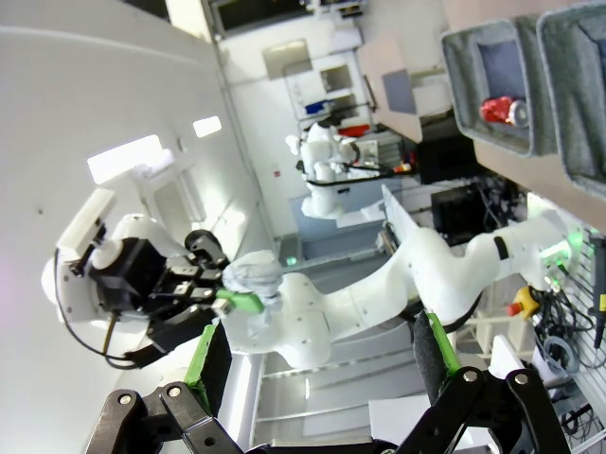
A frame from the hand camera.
In this photo, does the spot at pixel (151, 256) lie less than 20 cm from the point the shot was taken from?
=> No
From the camera, how far is the spot at pixel (284, 25)? Measure in cm. Tell me briefly.
=> Estimated at 492 cm.
What's the difference between how far the spot at pixel (175, 179) is and how far the spot at pixel (565, 198) is from the camera? Measure in cm. Tell me briefly.
=> 258 cm more distance.
